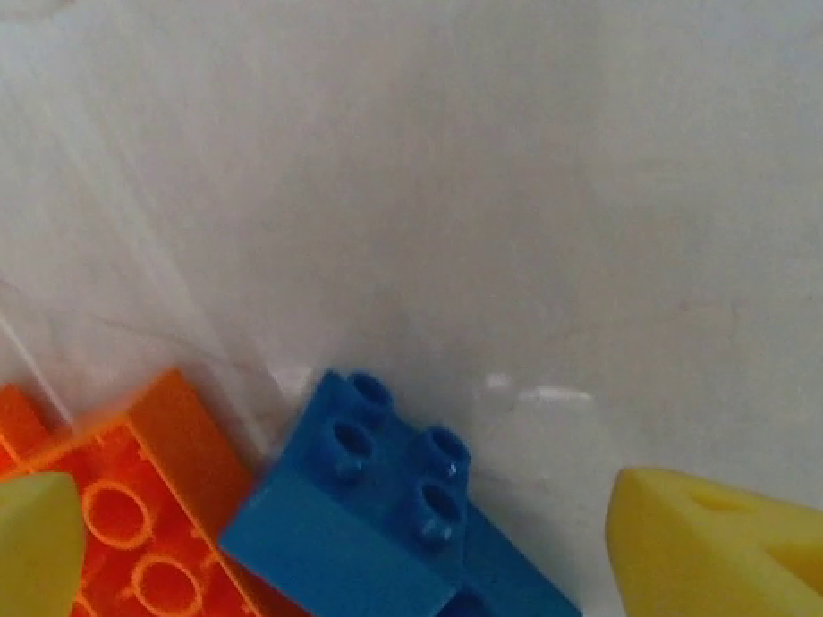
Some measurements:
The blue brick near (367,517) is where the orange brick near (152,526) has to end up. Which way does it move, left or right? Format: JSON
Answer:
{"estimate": "right"}
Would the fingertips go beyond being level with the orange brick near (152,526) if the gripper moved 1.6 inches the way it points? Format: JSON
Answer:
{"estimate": true}
